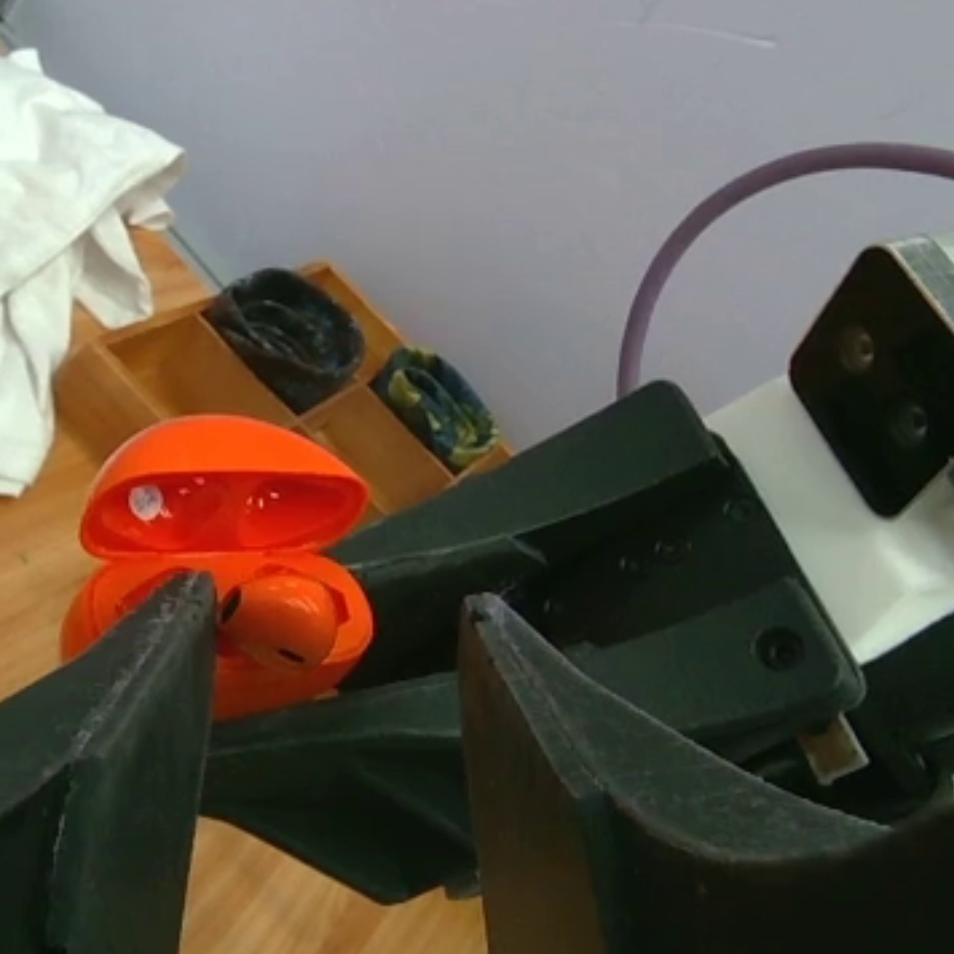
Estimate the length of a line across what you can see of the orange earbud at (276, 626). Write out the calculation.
Physical size ~ 1.5 cm
Edge pixels: (268, 666), (289, 572)
Size in the image = sqrt((289 - 268)**2 + (666 - 572)**2) = 96 px
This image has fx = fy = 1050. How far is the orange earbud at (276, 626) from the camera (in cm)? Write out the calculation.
Distance from the camera = focal length * physical size / size in the image = 1050 * 1.5 / 96 = 16.4 cm
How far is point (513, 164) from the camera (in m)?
0.672
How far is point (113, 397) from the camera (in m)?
0.512
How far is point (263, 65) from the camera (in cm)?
73.9
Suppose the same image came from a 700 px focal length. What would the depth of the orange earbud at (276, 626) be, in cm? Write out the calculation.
Distance from the camera = focal length * physical size / size in the image = 700 * 1.5 / 96 = 10.9 cm
